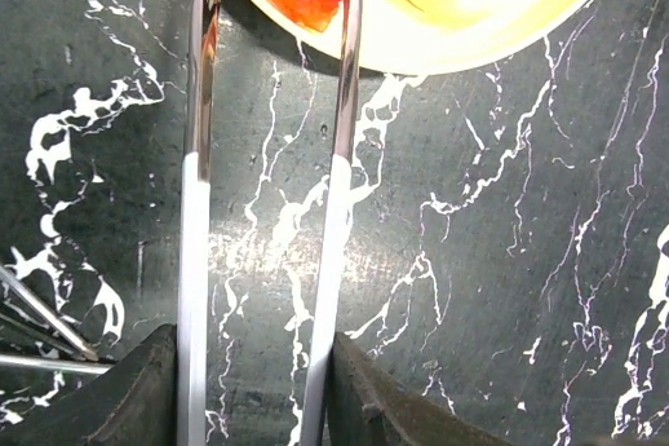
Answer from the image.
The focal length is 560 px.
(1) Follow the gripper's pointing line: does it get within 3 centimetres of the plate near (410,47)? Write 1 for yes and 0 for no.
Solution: 0
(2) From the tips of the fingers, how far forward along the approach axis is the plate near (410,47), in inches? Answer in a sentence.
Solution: The fingertips would draw level with the plate near (410,47) after a forward move of 5.1 inches.
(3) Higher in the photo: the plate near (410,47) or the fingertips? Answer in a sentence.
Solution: The plate near (410,47) is higher in the photo.
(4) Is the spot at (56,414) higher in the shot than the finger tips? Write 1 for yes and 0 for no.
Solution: 0.
